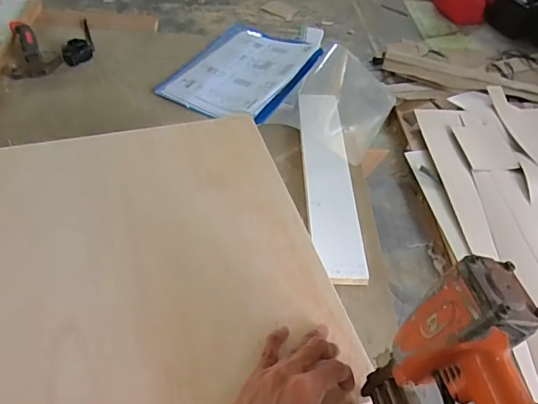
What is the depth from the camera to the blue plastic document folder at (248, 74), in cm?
108.5
